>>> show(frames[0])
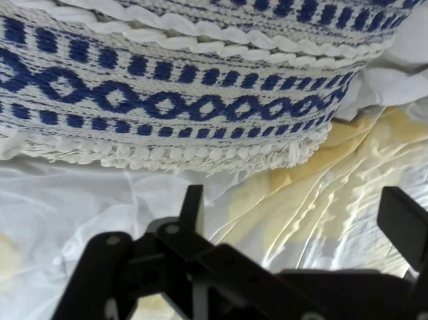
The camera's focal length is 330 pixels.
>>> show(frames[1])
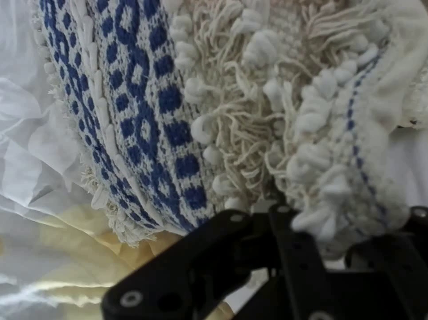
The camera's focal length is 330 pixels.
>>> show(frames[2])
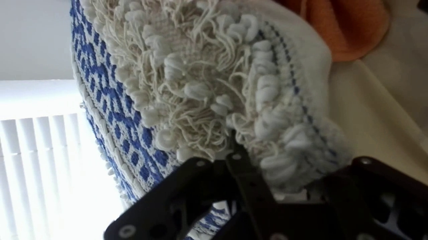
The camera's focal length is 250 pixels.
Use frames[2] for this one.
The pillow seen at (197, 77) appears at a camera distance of 5.9 inches.
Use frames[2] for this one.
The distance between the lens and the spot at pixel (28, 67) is 33.4 inches.
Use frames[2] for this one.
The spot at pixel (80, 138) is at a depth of 34.7 inches.
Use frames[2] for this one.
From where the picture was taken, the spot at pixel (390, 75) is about 6.6 inches away.
